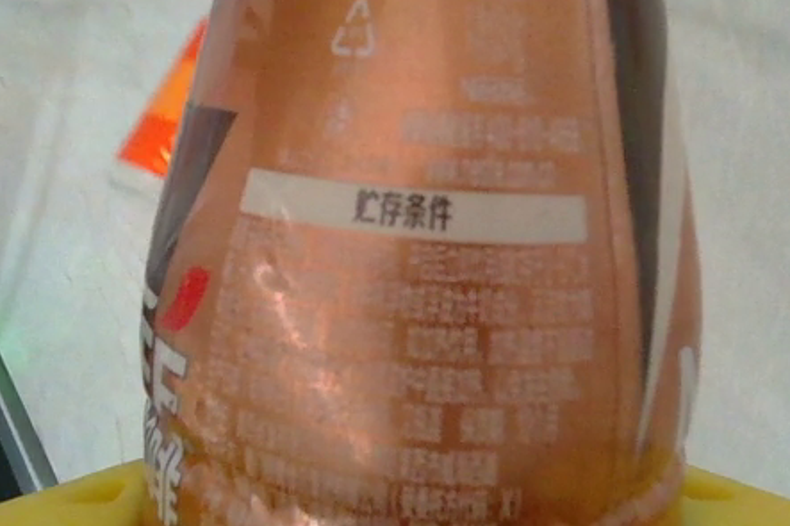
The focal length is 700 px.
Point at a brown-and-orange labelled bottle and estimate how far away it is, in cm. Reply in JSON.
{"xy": [421, 318], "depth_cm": 5.6}
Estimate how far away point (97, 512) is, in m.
0.073
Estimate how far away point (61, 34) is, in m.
0.430
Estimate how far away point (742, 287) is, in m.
0.255
